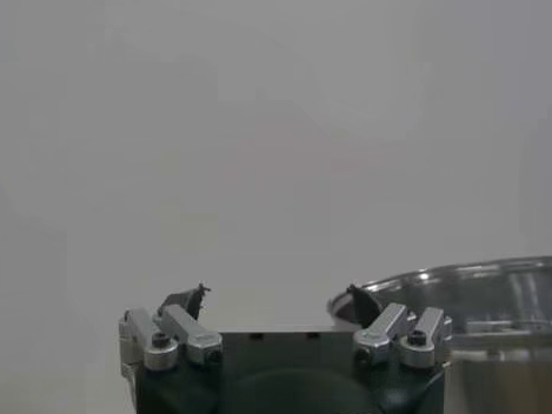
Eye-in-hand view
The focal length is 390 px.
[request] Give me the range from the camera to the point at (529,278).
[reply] 45.0 centimetres
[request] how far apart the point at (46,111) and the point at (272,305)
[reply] 47.7 centimetres
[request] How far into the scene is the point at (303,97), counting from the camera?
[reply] 66.8 centimetres
